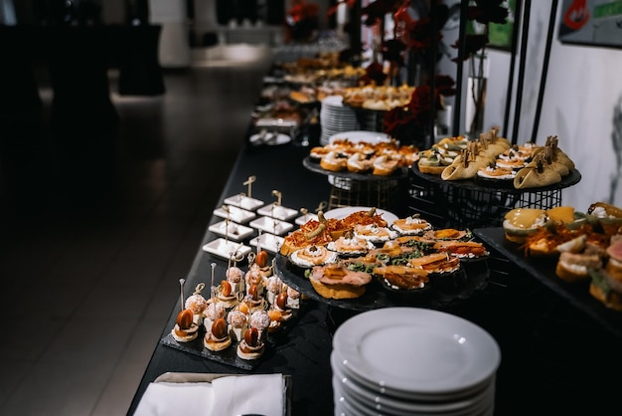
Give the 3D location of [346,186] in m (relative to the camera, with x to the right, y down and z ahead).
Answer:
(0.13, -0.08, 2.12)

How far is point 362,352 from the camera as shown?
0.95 metres

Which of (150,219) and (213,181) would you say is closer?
(150,219)

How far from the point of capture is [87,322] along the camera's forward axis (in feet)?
9.38

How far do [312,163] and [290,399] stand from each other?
110 cm

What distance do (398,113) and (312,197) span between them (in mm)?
476

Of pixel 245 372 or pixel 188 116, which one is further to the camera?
pixel 188 116

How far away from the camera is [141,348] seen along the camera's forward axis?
104 inches

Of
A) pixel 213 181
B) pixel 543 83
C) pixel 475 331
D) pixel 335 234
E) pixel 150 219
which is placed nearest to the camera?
pixel 475 331

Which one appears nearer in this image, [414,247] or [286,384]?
[286,384]

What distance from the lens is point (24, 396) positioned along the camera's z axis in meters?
2.33

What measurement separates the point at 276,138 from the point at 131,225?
4.69 ft

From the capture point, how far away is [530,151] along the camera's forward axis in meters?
1.71

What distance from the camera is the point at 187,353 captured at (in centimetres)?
131

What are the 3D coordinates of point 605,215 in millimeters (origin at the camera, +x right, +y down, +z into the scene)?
(624, 16, 1252)

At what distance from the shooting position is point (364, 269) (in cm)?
126

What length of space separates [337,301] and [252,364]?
24cm

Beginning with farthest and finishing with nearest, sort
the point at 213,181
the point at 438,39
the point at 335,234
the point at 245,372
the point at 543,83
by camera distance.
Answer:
the point at 213,181 > the point at 438,39 > the point at 543,83 > the point at 335,234 > the point at 245,372

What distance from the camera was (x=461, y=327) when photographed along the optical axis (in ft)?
3.30

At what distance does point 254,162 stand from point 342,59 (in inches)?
81.6

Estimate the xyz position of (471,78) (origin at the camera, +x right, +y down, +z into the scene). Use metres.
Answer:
(0.62, -0.50, 2.27)

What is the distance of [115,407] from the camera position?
7.36 feet

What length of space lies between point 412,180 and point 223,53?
1528 cm
